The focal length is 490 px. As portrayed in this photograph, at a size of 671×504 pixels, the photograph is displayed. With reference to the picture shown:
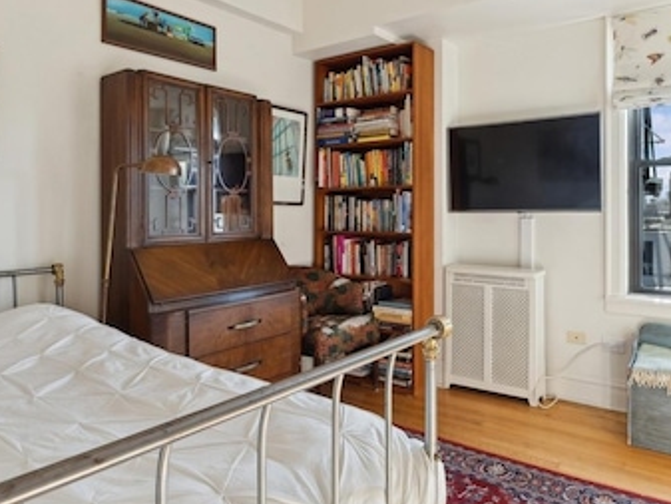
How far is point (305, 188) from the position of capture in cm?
371

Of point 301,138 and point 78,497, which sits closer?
point 78,497

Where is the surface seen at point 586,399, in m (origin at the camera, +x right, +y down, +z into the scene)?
(1.57, 0.90, 2.94)

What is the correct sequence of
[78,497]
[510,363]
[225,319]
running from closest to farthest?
[78,497], [225,319], [510,363]

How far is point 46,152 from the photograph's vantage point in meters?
2.52

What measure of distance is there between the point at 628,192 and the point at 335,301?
6.68 ft

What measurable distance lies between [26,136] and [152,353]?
4.34 ft

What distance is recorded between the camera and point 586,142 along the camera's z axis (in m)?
2.76

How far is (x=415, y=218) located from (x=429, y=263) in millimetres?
337

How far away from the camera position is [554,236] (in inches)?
119

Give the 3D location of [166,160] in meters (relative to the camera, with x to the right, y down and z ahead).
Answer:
(-0.65, -0.38, 2.07)

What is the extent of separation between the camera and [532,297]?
9.62 feet

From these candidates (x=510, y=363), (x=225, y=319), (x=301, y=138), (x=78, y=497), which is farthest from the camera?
(x=301, y=138)

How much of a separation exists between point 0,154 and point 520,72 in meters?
2.88

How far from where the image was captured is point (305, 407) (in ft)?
4.46

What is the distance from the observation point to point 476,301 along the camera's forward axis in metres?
3.16

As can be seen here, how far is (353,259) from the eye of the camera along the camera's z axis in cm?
368

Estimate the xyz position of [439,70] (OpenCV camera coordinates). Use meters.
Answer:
(0.74, -1.26, 3.24)

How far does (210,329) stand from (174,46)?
164 cm

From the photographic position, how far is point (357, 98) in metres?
3.51

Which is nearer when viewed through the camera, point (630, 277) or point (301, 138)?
point (630, 277)

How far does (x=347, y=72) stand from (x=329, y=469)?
3.05 metres

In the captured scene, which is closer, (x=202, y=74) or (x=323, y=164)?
(x=202, y=74)
